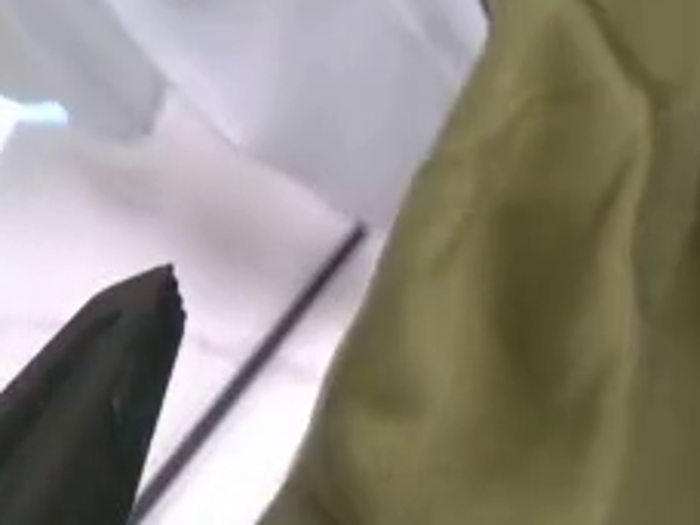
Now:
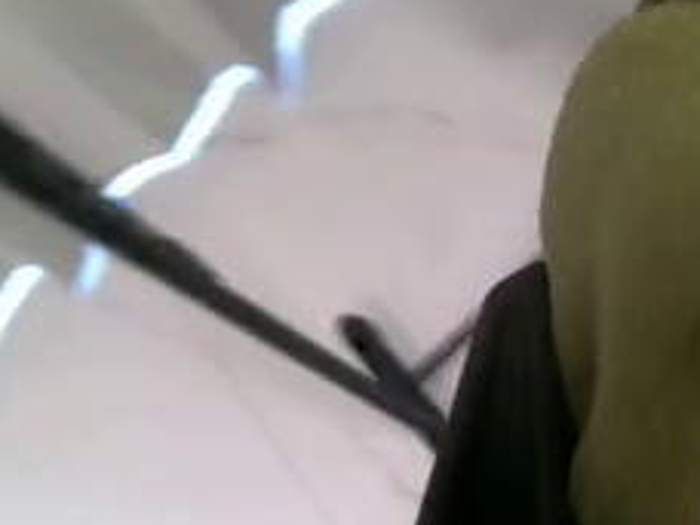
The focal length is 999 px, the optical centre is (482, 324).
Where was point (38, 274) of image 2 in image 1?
out of view
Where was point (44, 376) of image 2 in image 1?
out of view
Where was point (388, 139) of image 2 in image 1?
[3, 355]
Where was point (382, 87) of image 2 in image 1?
out of view
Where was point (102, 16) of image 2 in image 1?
out of view
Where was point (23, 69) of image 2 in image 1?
out of view
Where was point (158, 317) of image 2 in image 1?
out of view
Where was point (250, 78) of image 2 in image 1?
out of view
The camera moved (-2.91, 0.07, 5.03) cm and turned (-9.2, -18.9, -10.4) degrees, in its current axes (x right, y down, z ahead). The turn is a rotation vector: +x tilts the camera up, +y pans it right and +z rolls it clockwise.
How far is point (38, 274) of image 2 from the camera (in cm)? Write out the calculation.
Match in image 1: out of view, so can't triangulate
Estimated depth ≈ 147.5 cm
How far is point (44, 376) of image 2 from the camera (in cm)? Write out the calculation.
Match in image 1: out of view, so can't triangulate
Estimated depth ≈ 143.7 cm
